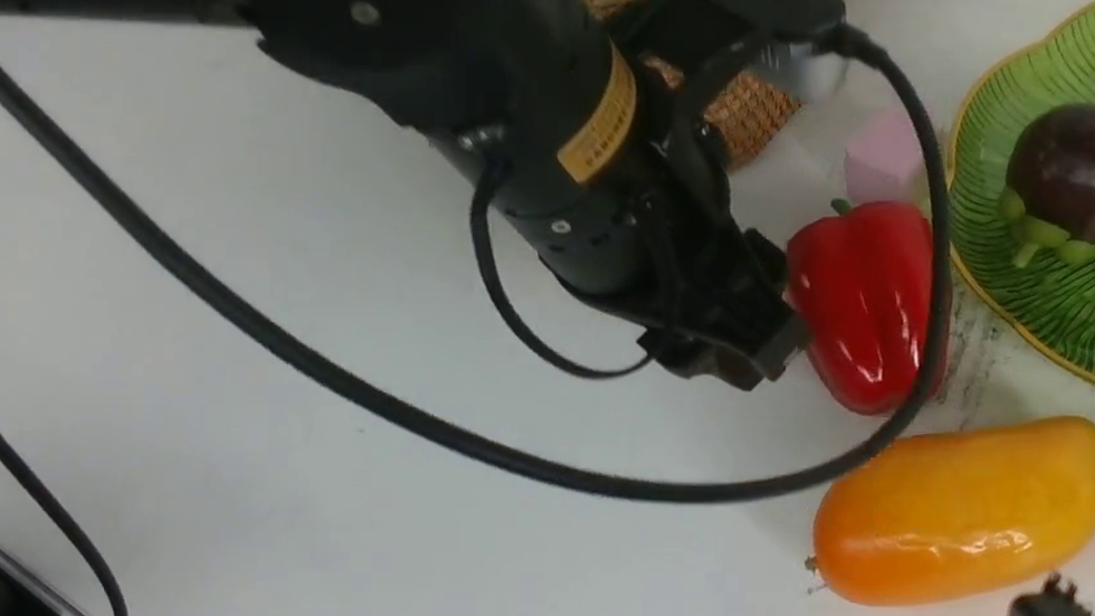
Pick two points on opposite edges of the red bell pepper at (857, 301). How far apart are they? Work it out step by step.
Real size ≈ 8.9 cm
Edge pixels: (855, 411), (860, 205)
Size in pixels = √((860 - 855)² + (411 - 205)²) = 206 px
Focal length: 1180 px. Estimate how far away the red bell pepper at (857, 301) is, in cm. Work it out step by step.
Distance = focal length · real size / size in pixels = 1180 · 8.9 / 206 = 51.0 cm
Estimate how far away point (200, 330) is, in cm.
66.8
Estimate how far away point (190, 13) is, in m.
0.26
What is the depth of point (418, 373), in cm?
60.8
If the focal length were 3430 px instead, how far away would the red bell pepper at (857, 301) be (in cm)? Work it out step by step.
Distance = focal length · real size / size in pixels = 3430 · 8.9 / 206 = 148.2 cm
